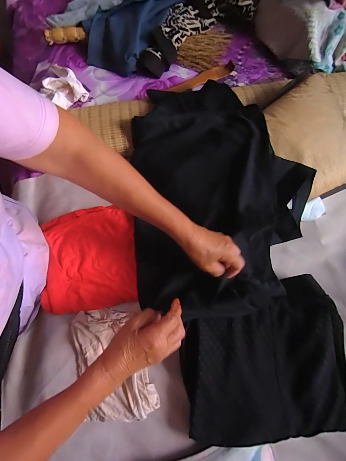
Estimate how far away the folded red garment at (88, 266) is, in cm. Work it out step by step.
Edge pixels: (89, 208), (89, 310)
Actual size ≈ 20.7 cm
Apparent size = 310 − 208 = 102 px
Focal length ≈ 220 px
Depth = focal length × actual size / apparent size = 220 × 20.7 / 102 = 44.6 cm
